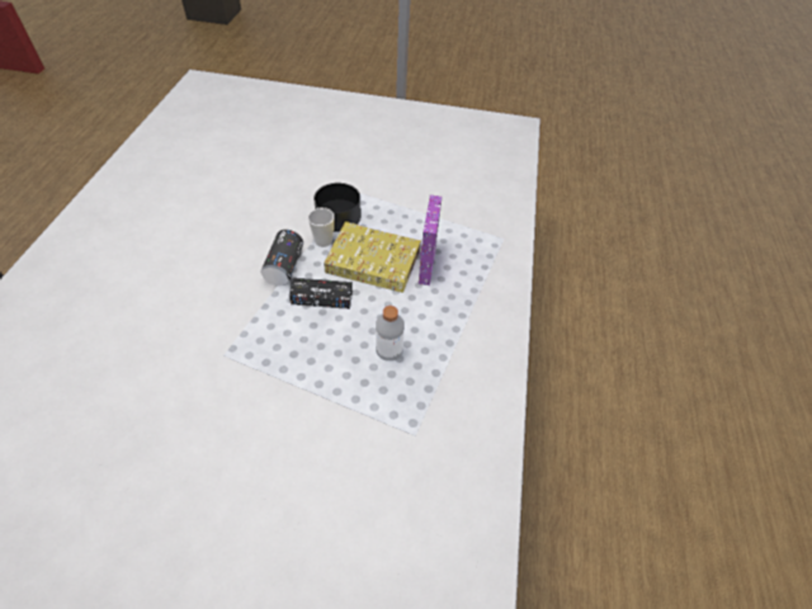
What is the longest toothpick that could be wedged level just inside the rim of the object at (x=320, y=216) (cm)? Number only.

5.7

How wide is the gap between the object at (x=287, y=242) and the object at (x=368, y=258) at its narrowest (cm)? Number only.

6.1

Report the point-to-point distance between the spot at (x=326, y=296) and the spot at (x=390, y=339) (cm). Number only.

19.8

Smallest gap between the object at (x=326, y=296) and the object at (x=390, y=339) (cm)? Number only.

10.5

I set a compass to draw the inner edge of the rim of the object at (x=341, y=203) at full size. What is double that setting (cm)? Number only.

11.2

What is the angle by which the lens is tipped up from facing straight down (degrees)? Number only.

39

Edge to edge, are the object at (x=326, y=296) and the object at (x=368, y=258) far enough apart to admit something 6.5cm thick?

No.

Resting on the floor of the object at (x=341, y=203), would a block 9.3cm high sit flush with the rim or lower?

No.

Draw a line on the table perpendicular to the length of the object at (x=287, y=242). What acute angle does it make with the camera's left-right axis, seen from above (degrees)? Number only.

5

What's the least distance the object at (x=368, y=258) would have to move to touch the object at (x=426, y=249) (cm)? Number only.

0.9

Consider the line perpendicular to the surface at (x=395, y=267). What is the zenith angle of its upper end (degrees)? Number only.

0

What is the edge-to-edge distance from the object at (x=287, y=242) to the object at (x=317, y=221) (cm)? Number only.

2.7

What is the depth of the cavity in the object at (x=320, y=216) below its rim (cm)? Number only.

7.6

